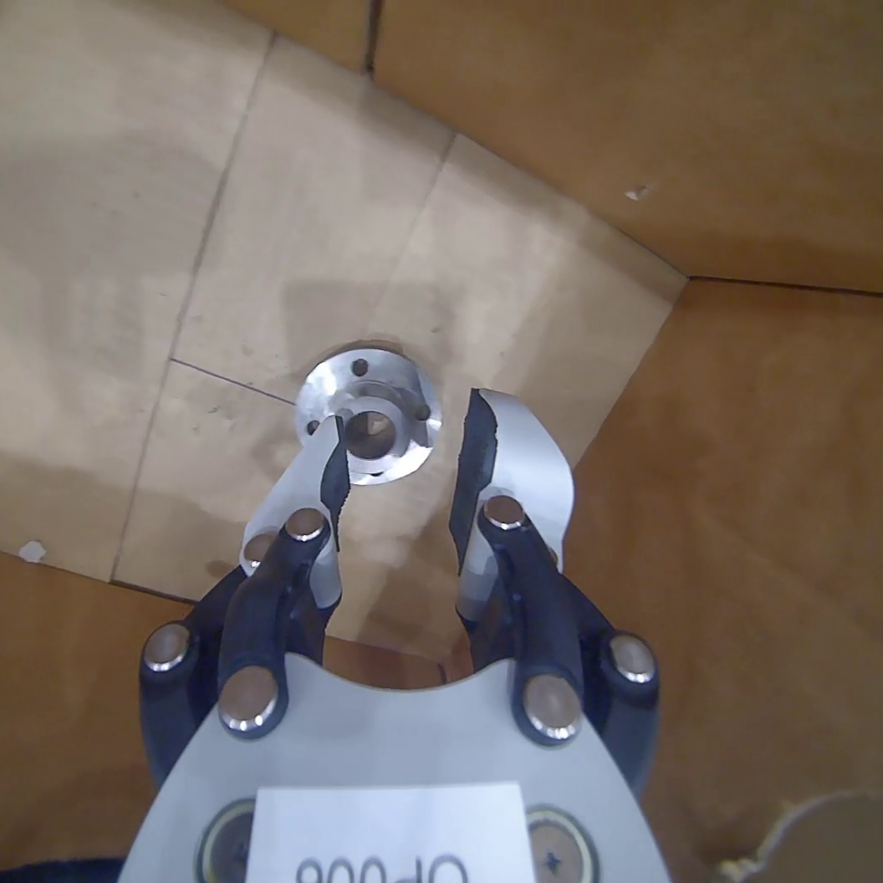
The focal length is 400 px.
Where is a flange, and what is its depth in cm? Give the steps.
Position in the image: (385, 400)
Edges: (315, 367), (426, 458)
Size in pixels = sqrt((426 - 315)^2 + (458 - 367)^2) = 144 px
Actual size: about 5.6 cm
Depth = focal length * actual size / size in pixels = 400 * 5.6 / 144 = 15.6 cm
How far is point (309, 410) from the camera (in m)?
0.15
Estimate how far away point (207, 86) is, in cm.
11.5
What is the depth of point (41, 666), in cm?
13.8
